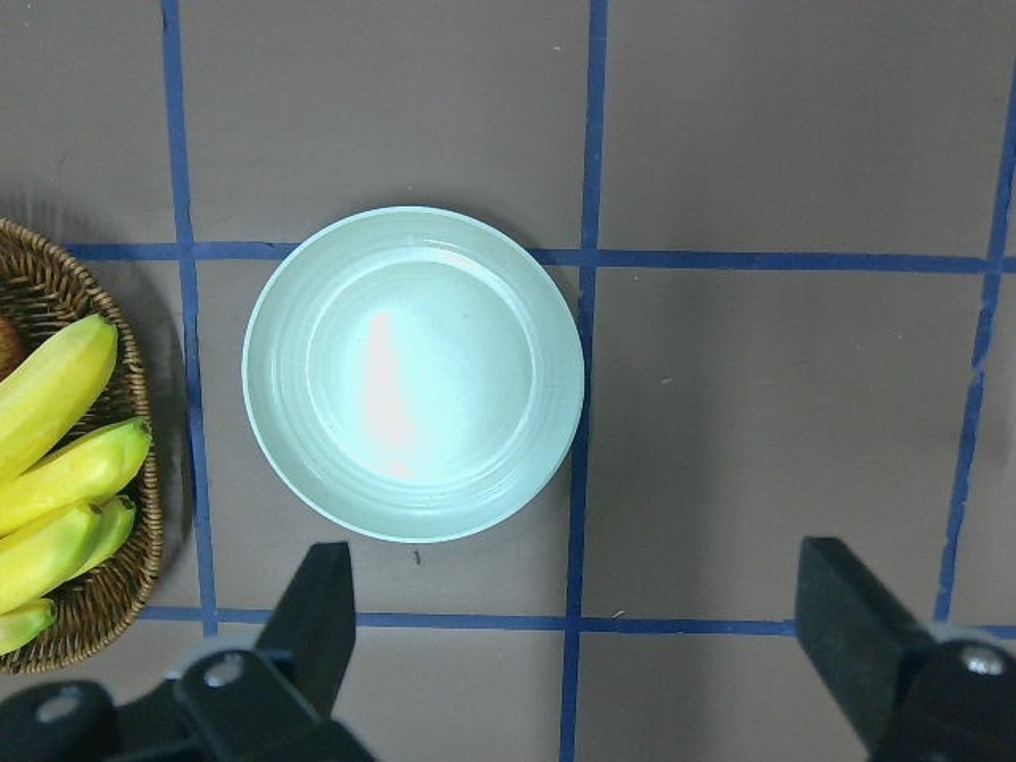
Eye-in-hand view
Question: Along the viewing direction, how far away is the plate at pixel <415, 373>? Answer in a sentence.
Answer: The plate at pixel <415, 373> is at a depth of 44.5 centimetres.

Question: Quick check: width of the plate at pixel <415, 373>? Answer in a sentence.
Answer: The plate at pixel <415, 373> measures 19.6 centimetres across.

